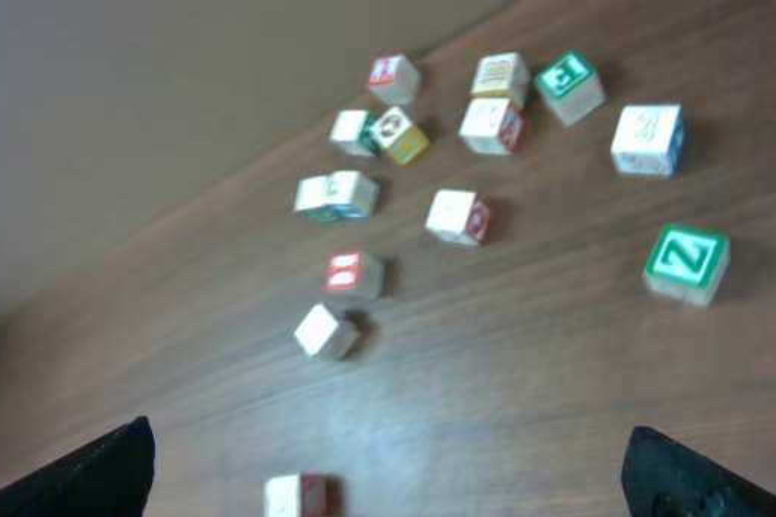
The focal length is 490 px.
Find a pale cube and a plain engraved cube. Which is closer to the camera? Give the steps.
Pale cube: pixel (458, 219), depth ≈ 33.6 cm
Plain engraved cube: pixel (650, 136), depth ≈ 27.9 cm
Compare the depths: 27.9 < 33.6
Answer: plain engraved cube
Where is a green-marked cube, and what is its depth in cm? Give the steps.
Location: (686, 266)
Opposite edges: (676, 297), (697, 230)
Span in the image = √((697 - 676)² + (297 - 230)²) = 70 px
Real span ≈ 3.7 cm
Distance from the camera = focal length × real span / span in the image = 490 × 3.7 / 70 = 25.9 cm
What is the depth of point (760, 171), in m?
0.268
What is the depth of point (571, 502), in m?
0.267
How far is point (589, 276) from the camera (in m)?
0.302
